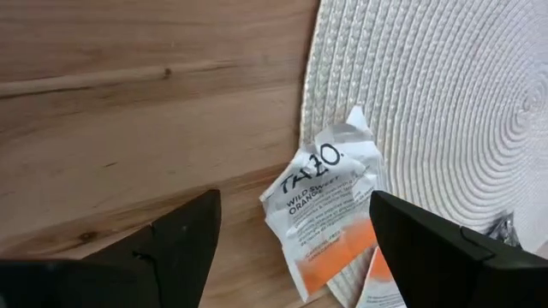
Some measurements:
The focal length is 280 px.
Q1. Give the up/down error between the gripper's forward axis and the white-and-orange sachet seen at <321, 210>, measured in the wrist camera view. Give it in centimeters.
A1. 0.9 down

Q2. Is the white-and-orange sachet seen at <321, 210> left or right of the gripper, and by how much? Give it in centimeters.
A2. 1.0 to the right

